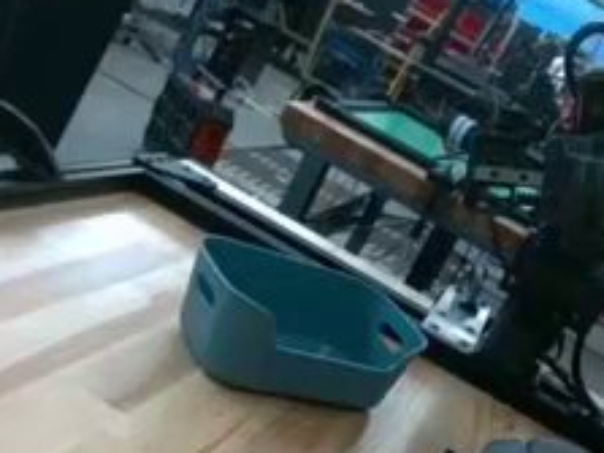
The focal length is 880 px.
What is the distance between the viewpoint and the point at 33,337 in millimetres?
503

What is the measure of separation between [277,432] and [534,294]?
0.31m

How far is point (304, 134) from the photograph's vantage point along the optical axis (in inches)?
74.34

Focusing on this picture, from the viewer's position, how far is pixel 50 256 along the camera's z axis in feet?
2.00

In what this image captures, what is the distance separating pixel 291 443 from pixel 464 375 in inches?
10.86

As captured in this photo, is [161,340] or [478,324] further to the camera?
[478,324]

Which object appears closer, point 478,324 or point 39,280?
point 39,280

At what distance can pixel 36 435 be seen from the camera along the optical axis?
421 millimetres

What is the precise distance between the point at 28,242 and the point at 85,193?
0.449ft

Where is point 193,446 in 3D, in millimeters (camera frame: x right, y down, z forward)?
(-56, 116, 468)

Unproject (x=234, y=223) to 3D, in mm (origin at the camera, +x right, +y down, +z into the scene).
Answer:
(-56, -1, 806)

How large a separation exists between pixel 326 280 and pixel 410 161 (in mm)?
1309

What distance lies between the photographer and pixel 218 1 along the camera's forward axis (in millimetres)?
5437

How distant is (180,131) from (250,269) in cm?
350.5

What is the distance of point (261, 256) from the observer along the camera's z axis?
2.057 feet

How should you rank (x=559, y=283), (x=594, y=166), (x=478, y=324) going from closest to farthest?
(x=594, y=166) → (x=559, y=283) → (x=478, y=324)

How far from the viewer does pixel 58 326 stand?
20.80 inches

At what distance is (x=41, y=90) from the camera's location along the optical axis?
344.0 centimetres

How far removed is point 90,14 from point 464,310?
286.2 cm

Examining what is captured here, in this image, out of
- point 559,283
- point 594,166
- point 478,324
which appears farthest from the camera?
point 478,324

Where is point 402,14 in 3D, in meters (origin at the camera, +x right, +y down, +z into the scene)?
(0.586, -1.185, 5.101)

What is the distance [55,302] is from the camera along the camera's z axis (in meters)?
0.55

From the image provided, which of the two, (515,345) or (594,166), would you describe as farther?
(515,345)
